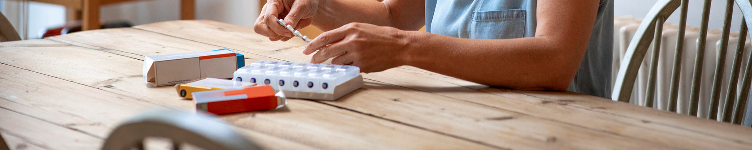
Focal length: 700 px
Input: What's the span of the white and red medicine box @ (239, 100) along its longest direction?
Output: about 4.8 inches
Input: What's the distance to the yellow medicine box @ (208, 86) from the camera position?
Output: about 39.5 inches
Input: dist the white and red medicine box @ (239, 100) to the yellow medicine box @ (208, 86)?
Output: about 3.5 inches
